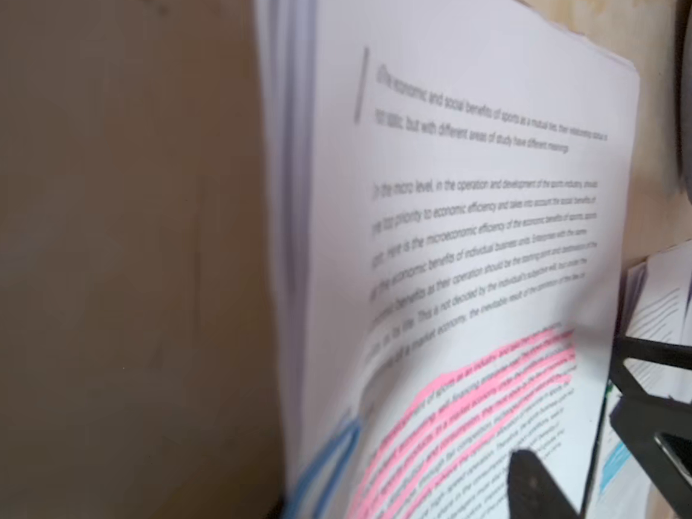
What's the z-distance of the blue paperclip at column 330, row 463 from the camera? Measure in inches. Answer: Roughly 3.8 inches.
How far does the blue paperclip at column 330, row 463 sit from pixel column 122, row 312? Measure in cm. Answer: They're about 5.5 centimetres apart.
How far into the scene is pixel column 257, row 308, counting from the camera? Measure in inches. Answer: About 3.2 inches.
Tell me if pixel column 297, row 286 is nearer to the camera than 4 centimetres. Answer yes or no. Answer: no
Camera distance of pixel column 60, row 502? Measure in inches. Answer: Approximately 2.8 inches.
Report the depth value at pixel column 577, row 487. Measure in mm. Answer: 218 millimetres from the camera.
